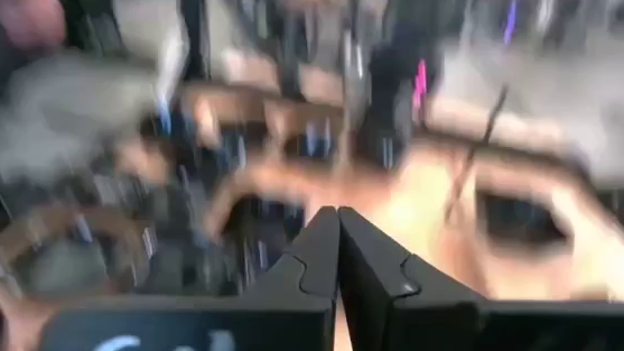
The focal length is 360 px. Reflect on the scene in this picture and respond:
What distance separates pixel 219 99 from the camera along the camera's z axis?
62.8cm

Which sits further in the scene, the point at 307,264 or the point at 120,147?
the point at 120,147

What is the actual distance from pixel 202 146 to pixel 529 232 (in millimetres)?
411

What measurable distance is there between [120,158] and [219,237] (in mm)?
189

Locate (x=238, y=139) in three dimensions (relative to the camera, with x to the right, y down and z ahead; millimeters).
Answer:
(-107, -52, 516)

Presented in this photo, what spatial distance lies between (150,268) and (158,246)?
0.087 feet

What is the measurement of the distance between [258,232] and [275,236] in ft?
0.059

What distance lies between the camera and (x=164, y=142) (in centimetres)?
47.0

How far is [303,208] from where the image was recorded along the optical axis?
0.410m

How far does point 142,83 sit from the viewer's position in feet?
2.271

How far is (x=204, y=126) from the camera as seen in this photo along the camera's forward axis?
0.526 meters

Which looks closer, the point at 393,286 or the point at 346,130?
the point at 393,286

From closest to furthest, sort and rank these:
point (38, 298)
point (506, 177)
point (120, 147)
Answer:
1. point (38, 298)
2. point (120, 147)
3. point (506, 177)

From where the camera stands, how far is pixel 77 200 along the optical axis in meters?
0.358

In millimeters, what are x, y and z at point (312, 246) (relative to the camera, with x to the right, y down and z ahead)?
(0, 15, 77)

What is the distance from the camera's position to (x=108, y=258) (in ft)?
1.014

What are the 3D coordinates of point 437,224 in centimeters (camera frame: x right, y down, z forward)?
(16.1, 6.3, 47.2)

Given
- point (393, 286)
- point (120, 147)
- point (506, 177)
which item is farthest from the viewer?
point (506, 177)

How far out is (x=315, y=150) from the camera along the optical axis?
1.742 ft

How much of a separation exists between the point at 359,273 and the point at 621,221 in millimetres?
627

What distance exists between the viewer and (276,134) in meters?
0.567

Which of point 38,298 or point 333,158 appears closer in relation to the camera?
point 38,298

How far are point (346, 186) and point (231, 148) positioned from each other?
0.169 metres
